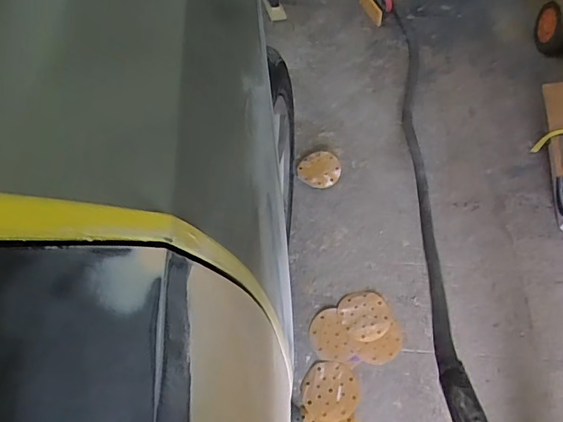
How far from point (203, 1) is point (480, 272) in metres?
1.241

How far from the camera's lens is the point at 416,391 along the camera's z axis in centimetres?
115.6

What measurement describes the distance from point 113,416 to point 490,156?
67.49 inches

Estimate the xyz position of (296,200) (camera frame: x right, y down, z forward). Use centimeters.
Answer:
(5.6, -3.6, 149.9)

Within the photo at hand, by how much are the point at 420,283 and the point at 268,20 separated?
139.0cm

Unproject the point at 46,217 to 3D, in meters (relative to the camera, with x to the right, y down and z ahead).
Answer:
(-0.088, 0.003, 0.179)

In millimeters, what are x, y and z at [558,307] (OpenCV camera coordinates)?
(822, 284, 1270)

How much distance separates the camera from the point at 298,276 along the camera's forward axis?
1.364 metres

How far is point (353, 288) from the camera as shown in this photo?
133.0 cm

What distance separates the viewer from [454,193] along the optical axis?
5.000ft

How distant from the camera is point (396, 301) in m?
1.295

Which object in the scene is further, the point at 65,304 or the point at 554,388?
the point at 554,388

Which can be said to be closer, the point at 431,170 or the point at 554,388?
the point at 554,388

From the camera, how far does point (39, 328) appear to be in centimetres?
15.9

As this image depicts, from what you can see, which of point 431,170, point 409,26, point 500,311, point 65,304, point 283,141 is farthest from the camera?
point 409,26

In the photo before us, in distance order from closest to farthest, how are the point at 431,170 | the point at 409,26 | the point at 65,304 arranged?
the point at 65,304 < the point at 431,170 < the point at 409,26

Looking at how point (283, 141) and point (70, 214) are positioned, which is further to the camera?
point (283, 141)

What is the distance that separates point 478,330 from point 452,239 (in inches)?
11.65

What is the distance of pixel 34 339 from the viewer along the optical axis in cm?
15.6

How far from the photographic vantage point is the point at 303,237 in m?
1.436

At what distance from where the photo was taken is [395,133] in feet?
5.567

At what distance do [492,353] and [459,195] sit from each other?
0.544 metres

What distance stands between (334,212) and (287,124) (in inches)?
18.00
